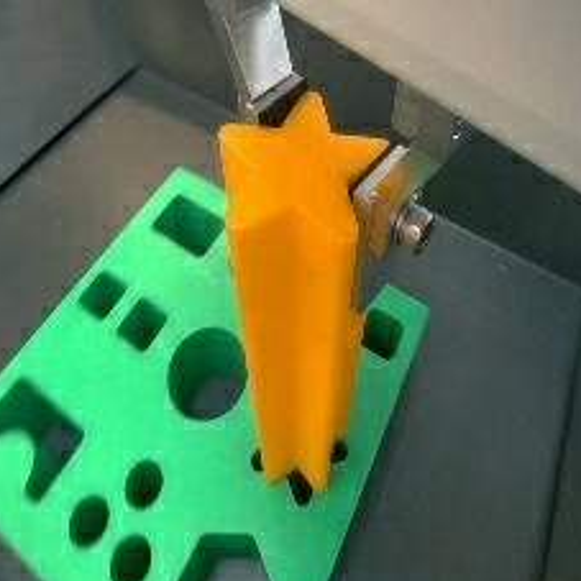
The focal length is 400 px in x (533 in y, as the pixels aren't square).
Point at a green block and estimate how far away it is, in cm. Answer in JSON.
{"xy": [126, 525], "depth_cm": 21.9}
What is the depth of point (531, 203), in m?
0.343
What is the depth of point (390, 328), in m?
0.286
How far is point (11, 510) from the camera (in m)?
0.222
